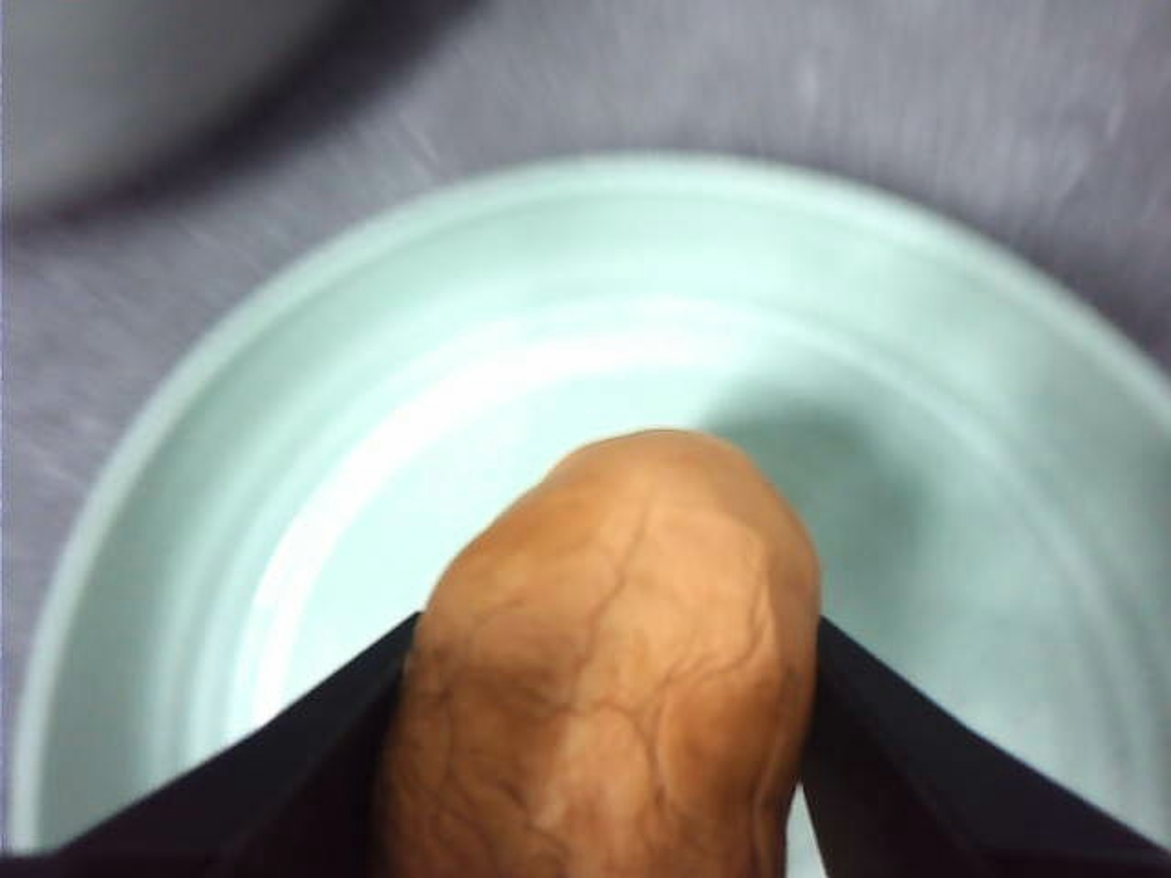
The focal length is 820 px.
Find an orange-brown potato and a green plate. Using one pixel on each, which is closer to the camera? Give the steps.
Orange-brown potato: pixel (604, 717), depth ≈ 8.5 cm
Green plate: pixel (965, 434), depth ≈ 13.4 cm
Depths: 8.5 < 13.4
Closer: orange-brown potato
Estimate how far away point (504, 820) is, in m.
0.080
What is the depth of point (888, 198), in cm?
15.1
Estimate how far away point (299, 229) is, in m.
0.176
